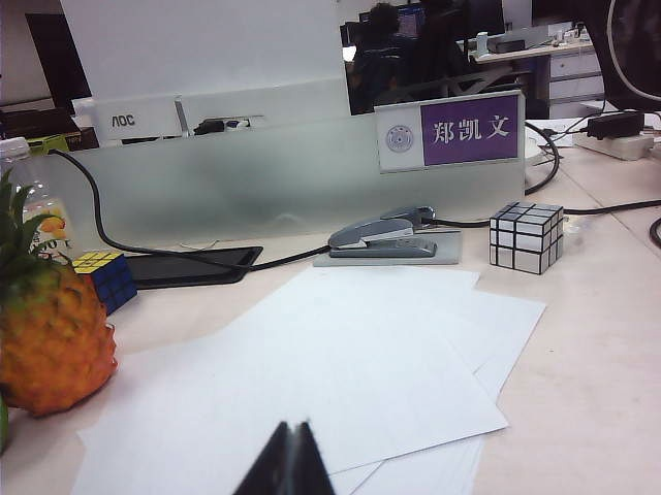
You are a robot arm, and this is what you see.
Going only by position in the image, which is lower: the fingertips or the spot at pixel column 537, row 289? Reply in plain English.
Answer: The fingertips are lower in the image.
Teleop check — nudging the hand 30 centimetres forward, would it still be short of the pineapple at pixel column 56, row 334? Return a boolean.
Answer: false
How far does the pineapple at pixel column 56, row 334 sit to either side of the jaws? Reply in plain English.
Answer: The lateral move that lines the hand up with the pineapple at pixel column 56, row 334 is 21.9 centimetres left.
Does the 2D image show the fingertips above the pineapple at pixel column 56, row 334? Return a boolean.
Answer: False.
